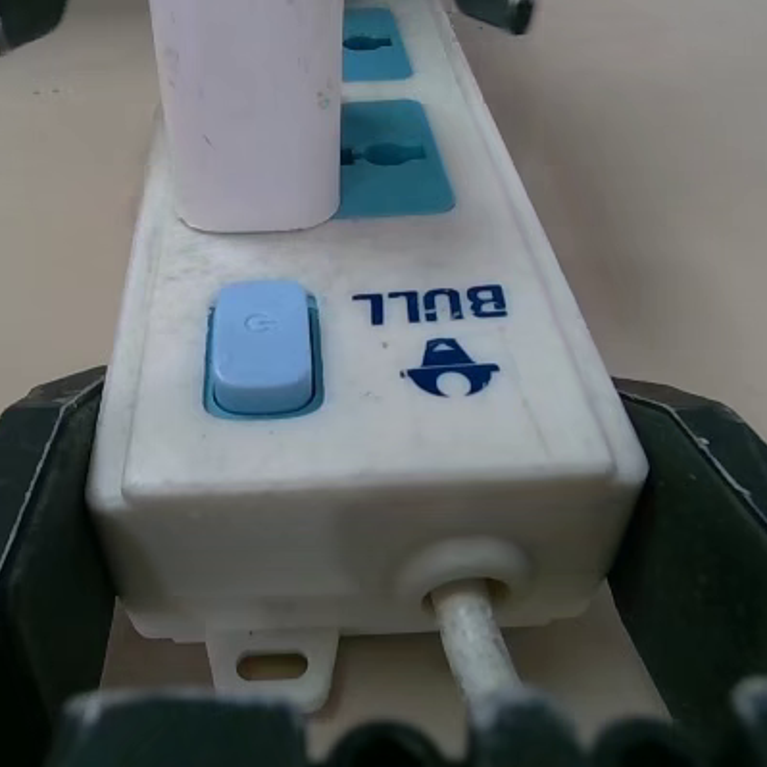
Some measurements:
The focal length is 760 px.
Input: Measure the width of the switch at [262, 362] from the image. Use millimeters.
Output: About 11 millimeters across.
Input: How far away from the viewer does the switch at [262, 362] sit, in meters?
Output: 0.080 meters or so.
